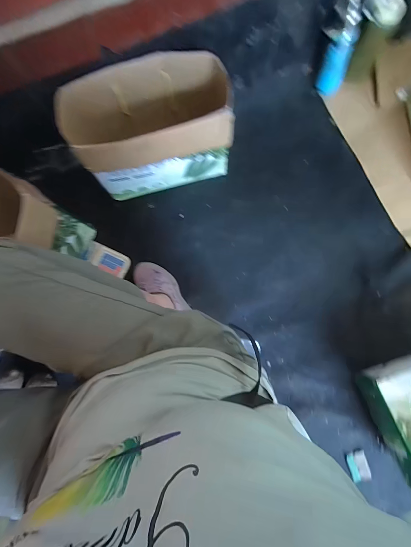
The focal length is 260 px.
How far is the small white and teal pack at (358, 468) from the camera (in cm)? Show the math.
Edge pixels: (352, 451), (363, 482)
Actual size ≈ 8.8 cm
Apparent size = √((363 - 352)² + (482 - 451)²) = 33 px
Distance from the camera = focal length · actual size / apparent size = 260 · 8.8 / 33 = 69.3 cm
